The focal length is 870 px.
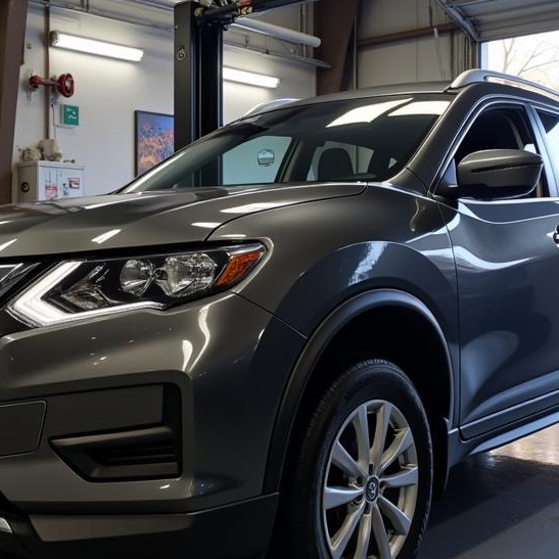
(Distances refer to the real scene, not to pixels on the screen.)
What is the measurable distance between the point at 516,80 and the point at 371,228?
49.5 inches

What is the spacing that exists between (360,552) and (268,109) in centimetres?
174

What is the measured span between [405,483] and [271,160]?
1253 mm

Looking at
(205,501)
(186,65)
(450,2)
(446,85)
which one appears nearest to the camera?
(205,501)

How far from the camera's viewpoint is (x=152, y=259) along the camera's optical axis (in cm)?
185

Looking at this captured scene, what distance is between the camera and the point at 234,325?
1.78m

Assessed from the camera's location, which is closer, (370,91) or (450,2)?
(370,91)

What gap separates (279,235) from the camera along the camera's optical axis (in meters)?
1.93

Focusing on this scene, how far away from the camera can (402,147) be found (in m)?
2.60

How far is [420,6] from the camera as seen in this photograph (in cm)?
976

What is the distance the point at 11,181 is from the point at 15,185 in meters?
0.05

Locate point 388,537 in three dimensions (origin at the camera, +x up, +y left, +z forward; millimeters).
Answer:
(-654, -277, 2239)

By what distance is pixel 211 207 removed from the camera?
200 centimetres

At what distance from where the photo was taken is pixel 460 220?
8.24 feet

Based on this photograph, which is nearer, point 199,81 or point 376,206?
point 376,206

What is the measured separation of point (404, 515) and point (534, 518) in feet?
3.27

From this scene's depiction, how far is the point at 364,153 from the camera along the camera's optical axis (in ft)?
8.82

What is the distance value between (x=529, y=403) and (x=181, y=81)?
2929mm

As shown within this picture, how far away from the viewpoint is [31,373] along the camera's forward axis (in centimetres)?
174

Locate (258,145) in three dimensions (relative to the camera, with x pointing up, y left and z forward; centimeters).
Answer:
(48, 8, 311)

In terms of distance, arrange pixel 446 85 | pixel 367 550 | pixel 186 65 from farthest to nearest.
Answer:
pixel 186 65
pixel 446 85
pixel 367 550

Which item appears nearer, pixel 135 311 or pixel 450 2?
pixel 135 311

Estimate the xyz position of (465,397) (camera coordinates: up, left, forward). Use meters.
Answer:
(-0.33, -0.53, 2.50)
